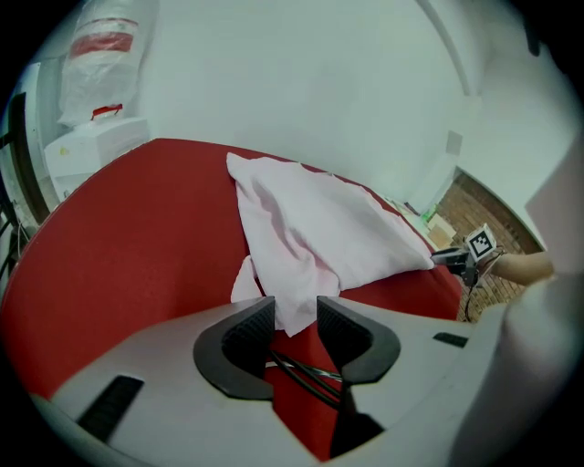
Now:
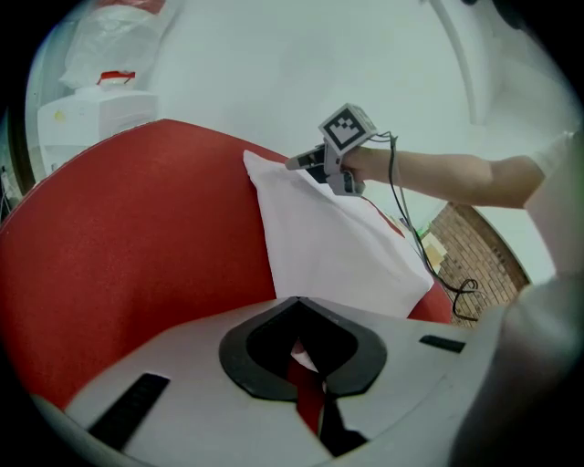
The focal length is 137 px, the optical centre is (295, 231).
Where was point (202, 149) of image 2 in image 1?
[189, 160]
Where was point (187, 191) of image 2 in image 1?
[174, 199]
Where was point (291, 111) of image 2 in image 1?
[272, 111]
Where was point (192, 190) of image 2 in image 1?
[178, 197]
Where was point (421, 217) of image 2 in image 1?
[427, 200]
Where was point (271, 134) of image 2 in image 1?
[257, 136]
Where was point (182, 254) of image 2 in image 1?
[167, 248]
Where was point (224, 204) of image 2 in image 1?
[205, 205]
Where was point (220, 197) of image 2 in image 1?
[202, 200]
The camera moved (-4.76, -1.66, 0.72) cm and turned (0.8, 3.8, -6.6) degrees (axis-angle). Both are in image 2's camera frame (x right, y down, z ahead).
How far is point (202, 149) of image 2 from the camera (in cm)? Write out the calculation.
In image 1: (189, 160)
Lens distortion: too large to triangulate
Estimated depth ≈ 24.8 cm
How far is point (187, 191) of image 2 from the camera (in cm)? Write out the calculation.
In image 1: (174, 199)
Lens distortion: too large to triangulate
Estimated depth ≈ 14.6 cm
